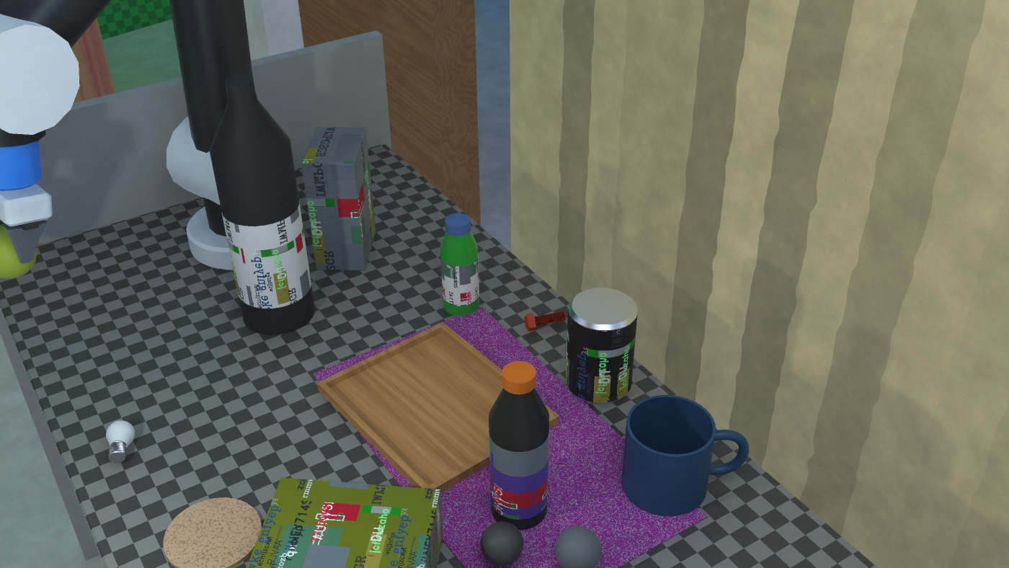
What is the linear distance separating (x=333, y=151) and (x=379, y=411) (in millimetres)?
352

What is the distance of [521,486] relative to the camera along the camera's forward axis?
37.55 inches

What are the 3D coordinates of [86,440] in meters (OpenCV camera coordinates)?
(-0.445, 0.166, 1.096)

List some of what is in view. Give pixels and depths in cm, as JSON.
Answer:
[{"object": "can", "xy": [600, 344], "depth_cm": 107.9}, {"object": "bottle", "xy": [261, 213], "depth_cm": 114.1}]

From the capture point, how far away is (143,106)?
4.549ft

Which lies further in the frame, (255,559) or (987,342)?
(987,342)

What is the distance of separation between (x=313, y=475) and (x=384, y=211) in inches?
20.11

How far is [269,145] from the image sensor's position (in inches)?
43.73

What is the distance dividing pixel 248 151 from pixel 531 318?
37.9cm

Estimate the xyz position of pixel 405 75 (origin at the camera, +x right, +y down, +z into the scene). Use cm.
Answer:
(-22.9, -48.2, 238.1)

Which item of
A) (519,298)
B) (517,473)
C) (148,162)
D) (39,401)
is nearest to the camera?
(517,473)

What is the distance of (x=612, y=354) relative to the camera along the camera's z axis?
108.7cm

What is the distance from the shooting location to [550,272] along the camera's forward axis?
1.830m

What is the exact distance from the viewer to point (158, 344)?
1226mm

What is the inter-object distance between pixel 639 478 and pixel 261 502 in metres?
0.374

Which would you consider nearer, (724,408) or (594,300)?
(594,300)

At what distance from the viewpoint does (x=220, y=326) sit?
1253 millimetres

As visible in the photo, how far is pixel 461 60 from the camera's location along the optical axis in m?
2.265
